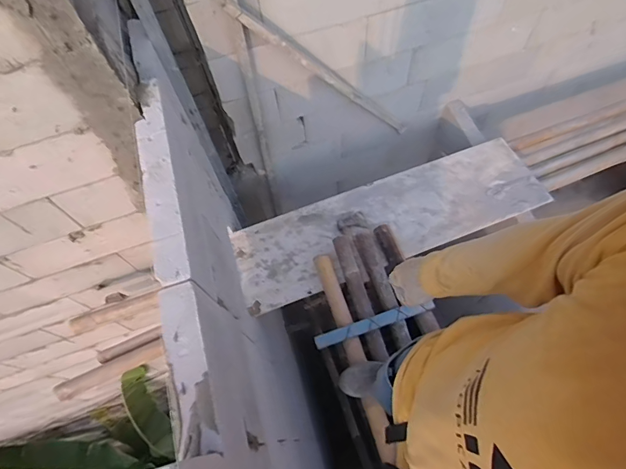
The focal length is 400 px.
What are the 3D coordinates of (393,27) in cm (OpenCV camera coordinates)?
(30.5, -78.2, 150.7)

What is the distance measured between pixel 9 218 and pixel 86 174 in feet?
0.93

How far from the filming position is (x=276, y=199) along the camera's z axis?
2.13 m

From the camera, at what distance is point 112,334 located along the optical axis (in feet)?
6.94

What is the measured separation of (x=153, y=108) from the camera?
1019 millimetres

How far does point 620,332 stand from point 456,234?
4.854 feet

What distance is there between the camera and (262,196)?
6.884ft

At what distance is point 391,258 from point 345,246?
18.1 cm

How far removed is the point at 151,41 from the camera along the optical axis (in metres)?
1.12

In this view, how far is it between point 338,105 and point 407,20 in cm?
42.3

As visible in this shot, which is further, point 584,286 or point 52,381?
point 52,381

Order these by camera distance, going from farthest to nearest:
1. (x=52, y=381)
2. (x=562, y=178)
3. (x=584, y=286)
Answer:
(x=52, y=381), (x=562, y=178), (x=584, y=286)

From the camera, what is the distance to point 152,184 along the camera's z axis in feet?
3.01

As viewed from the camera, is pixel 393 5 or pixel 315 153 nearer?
pixel 393 5

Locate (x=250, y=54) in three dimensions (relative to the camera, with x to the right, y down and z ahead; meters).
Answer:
(-0.212, -0.614, 1.367)

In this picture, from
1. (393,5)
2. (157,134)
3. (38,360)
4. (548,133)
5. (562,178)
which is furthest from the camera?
(38,360)

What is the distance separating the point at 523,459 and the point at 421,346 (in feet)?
1.30

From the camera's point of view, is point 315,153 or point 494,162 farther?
point 315,153

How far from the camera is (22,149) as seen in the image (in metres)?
1.04

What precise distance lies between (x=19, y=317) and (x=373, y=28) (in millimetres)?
1842

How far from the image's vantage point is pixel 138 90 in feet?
3.38

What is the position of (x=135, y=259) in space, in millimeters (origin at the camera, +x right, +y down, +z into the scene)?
(-720, 102, 1633)

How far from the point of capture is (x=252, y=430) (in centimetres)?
91.7
